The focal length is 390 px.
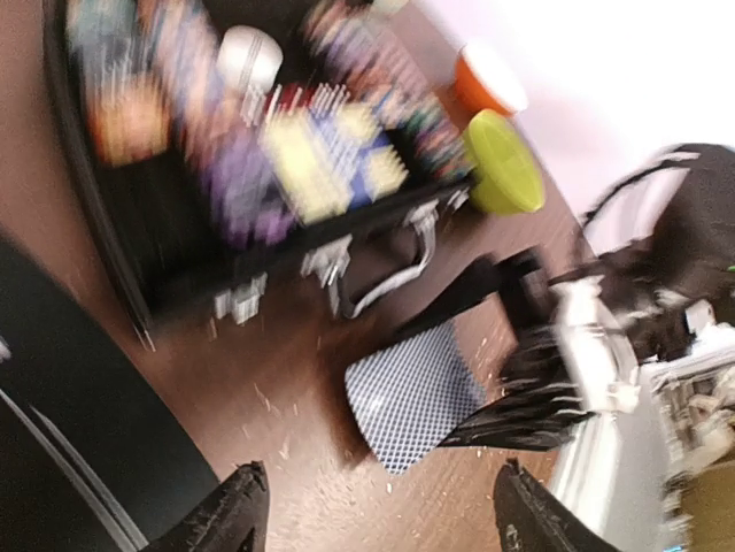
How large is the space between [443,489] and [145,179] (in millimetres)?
250

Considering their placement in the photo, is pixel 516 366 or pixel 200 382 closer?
pixel 516 366

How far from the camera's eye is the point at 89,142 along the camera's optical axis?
0.128 metres

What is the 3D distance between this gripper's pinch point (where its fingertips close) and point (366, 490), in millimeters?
115

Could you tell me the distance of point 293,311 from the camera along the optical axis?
20.4 cm

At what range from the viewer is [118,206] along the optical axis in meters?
0.145

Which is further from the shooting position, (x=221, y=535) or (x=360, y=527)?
(x=360, y=527)

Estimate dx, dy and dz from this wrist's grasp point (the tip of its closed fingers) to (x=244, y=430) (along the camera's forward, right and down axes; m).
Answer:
(0.070, -0.063, 0.014)

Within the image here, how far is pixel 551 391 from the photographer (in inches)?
4.42

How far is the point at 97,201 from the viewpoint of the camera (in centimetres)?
12.3

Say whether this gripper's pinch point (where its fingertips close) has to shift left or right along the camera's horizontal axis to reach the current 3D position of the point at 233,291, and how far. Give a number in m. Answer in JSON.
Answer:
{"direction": "left", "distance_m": 0.060}

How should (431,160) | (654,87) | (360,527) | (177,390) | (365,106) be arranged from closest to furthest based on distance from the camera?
(177,390)
(360,527)
(365,106)
(431,160)
(654,87)

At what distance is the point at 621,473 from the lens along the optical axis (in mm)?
422

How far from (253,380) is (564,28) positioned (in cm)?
70.4

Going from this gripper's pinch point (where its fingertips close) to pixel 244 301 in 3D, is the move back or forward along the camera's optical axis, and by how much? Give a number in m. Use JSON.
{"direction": "forward", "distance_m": 0.061}

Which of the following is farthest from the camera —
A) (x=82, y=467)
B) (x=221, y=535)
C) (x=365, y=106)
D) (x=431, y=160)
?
(x=431, y=160)

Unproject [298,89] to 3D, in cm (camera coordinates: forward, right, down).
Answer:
(24.3, -5.6, -13.8)

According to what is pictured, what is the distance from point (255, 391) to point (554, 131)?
65.6 centimetres

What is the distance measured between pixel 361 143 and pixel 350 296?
10.0 centimetres

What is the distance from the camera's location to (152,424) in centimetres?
13.6

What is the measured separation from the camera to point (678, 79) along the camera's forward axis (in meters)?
0.440

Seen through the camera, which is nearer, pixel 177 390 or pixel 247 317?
pixel 177 390

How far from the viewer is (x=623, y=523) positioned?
38.8 centimetres

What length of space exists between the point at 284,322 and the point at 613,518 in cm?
48.1

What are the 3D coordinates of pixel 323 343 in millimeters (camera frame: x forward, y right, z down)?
(209, -30, 31)

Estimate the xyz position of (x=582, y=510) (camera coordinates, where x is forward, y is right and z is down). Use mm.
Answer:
(327, 219, 239)

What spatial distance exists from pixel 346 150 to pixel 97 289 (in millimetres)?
164
